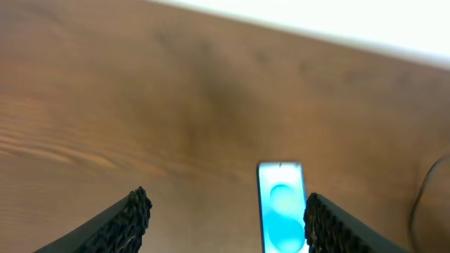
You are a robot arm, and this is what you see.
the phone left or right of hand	right
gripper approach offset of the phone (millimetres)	205
